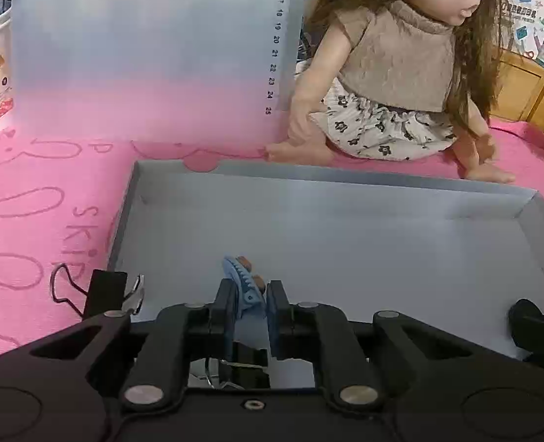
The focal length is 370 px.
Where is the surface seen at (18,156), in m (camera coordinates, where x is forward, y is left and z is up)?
(0.222, 0.188, 0.046)

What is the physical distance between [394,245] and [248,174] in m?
0.098

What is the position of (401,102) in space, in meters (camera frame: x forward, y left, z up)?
(0.270, -0.105, 0.094)

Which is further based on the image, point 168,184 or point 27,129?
point 27,129

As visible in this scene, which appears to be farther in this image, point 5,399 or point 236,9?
point 236,9

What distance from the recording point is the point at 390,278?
0.659 feet

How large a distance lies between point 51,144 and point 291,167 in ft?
0.590

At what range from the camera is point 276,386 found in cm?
15.2

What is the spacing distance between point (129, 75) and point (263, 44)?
0.327ft

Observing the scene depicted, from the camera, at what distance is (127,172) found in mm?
229

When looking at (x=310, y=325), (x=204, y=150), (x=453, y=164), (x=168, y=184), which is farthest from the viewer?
(x=453, y=164)

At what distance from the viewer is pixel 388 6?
0.222m

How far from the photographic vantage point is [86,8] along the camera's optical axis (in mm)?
203

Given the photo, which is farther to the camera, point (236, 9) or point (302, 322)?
point (236, 9)

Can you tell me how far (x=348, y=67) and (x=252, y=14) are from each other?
0.087 metres

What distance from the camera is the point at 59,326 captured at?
0.501 feet

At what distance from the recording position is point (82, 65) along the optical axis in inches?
8.84

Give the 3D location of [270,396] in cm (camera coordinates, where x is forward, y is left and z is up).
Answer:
(6.2, 0.0, -3.3)

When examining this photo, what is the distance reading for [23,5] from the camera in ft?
0.619

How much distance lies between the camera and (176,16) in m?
0.219

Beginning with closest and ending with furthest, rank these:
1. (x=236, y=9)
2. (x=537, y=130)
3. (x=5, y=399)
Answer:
(x=5, y=399) < (x=236, y=9) < (x=537, y=130)

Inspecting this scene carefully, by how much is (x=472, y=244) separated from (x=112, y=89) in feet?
0.923

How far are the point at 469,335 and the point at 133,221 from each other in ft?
0.655
